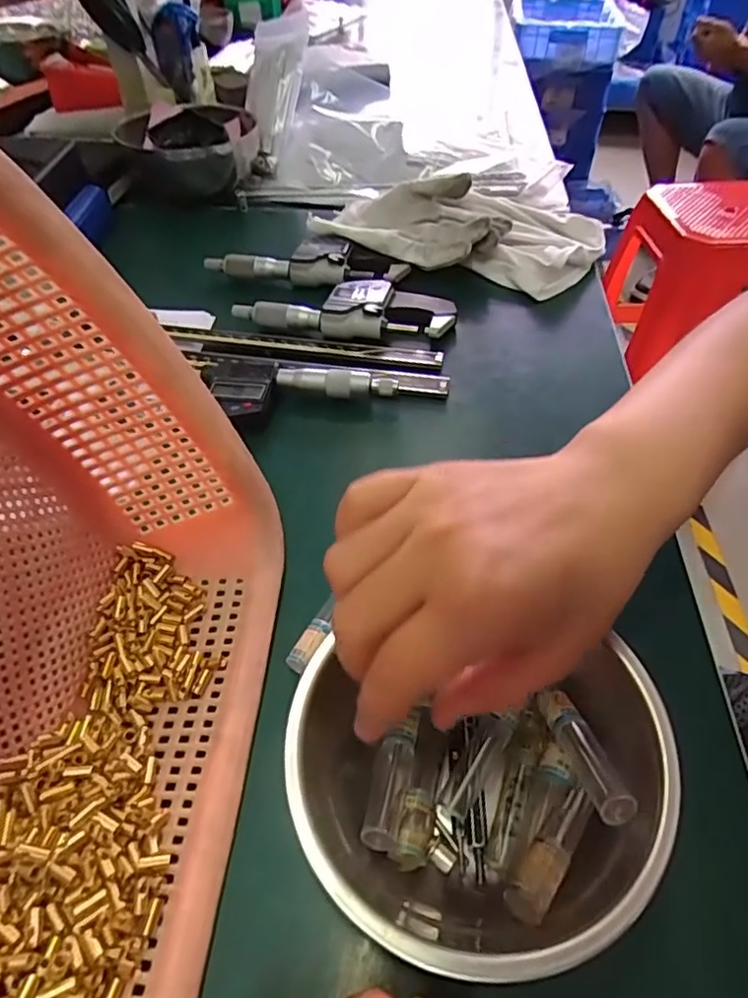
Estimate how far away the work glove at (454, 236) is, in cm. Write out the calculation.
Edges: (308, 224), (603, 251)
True span ≈ 24.7 cm
Span in the image = √((603 − 308)² + (251 − 224)²) = 296 px
Focal length ≈ 590 px
Depth = focal length × true span / span in the image = 590 × 24.7 / 296 = 49.2 cm
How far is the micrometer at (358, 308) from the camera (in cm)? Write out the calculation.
Edges: (231, 308), (456, 308)
True span ≈ 16.0 cm
Span in the image = 456 − 231 = 225 px
Depth = focal length × true span / span in the image = 590 × 16.0 / 225 = 42.0 cm
